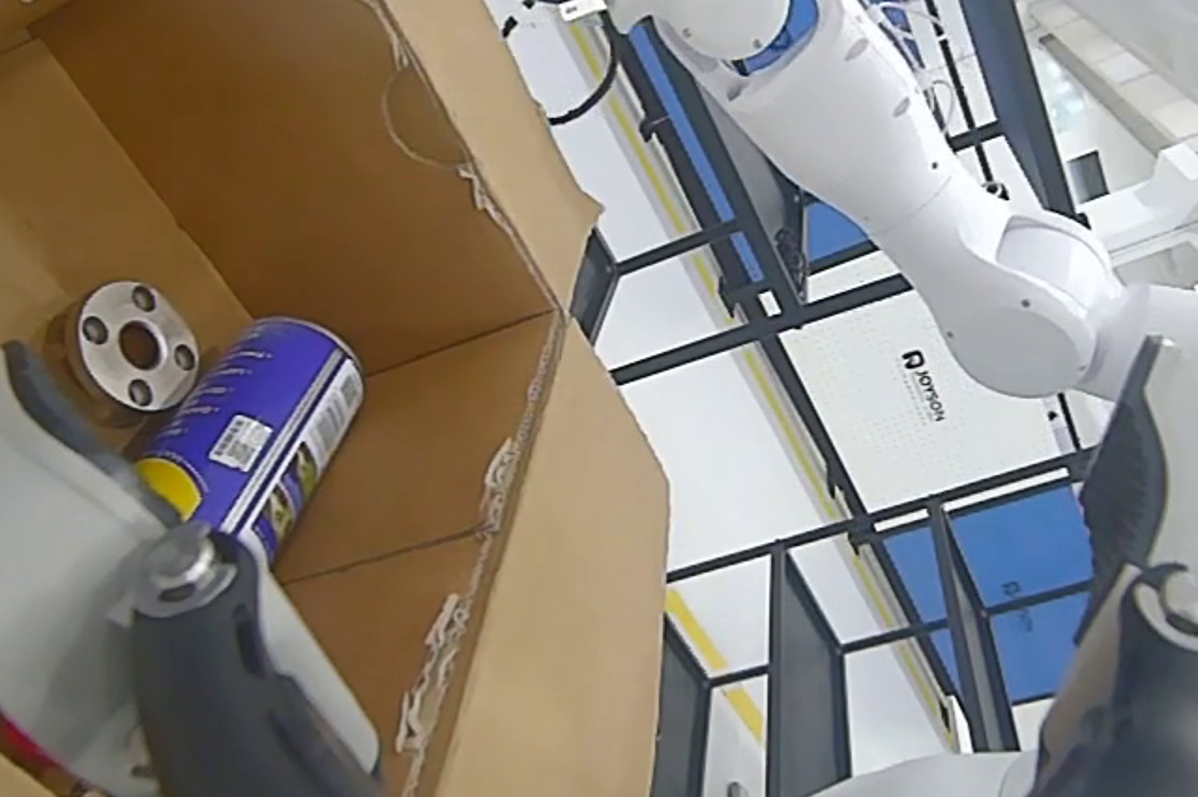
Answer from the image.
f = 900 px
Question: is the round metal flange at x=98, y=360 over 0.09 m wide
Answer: No.

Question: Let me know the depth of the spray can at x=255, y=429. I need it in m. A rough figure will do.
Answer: About 0.35 m.

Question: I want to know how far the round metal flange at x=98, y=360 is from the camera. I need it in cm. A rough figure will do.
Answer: About 33 cm.

